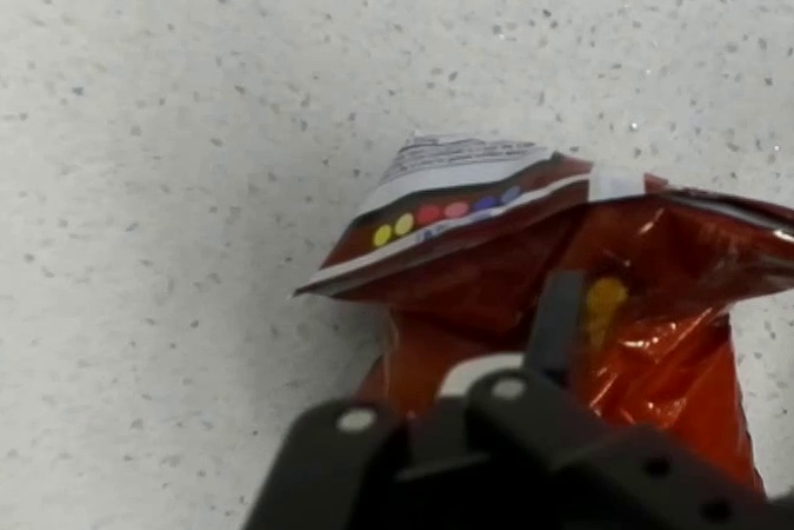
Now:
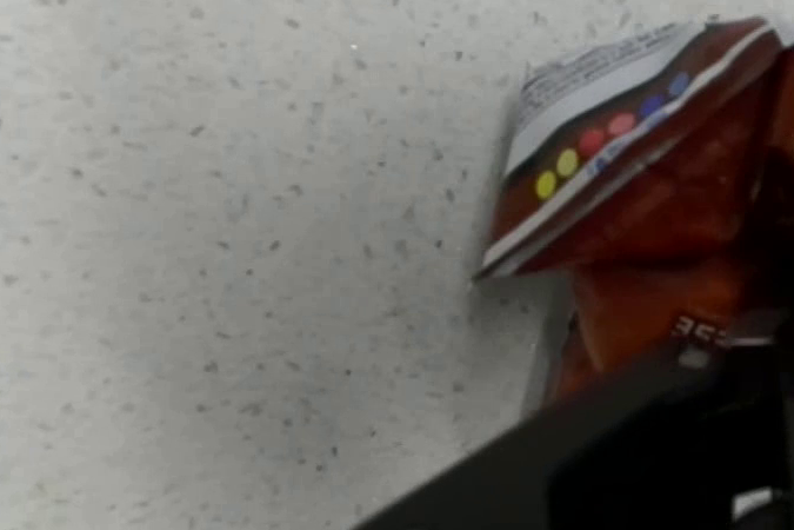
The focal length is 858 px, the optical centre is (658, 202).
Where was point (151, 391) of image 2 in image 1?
[86, 442]
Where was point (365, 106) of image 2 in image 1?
[276, 212]
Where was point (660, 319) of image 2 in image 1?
hidden
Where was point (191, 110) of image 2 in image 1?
[129, 209]
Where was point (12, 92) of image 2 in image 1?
out of view
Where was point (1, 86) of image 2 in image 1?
out of view
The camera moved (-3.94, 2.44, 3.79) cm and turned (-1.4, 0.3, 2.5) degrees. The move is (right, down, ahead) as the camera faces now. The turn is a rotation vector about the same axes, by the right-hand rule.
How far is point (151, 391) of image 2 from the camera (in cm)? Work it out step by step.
Same point in image 1: (86, 442)
Lens distortion: small
With the camera's turn undone = (86, 442) rotated by (1.4, -0.3, -2.5) degrees = (94, 445)
Shift in x = 94 − 151 = -57 px
Pixels from centre = 94 − 658 = -564 px
Depth = (focal length × move right − pixels from centre × move ahead) ÷ shift = (858 × (-3.94) − (-564) × 3.79) ÷ (-57) = (-3380.52 − (-2137.56)) ÷ (-57) = -1242.96 ÷ (-57) = 21.8 cm
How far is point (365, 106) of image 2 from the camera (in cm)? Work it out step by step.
Same point in image 1: (276, 212)
Lens distortion: small
With the camera's turn undone = (276, 212) rotated by (1.4, -0.3, -2.5) degrees = (271, 208)
Shift in y = 208 − 106 = 102 px
Pixels from centre = 208 − 202 = 6 px
Depth = (focal length × move down − pixels from centre × move ahead) ÷ shift = (858 × 2.44 − 6 × 3.79) ÷ 102 = (2093.52 − 22.74) ÷ 102 = 2070.78 ÷ 102 = 20.3 cm
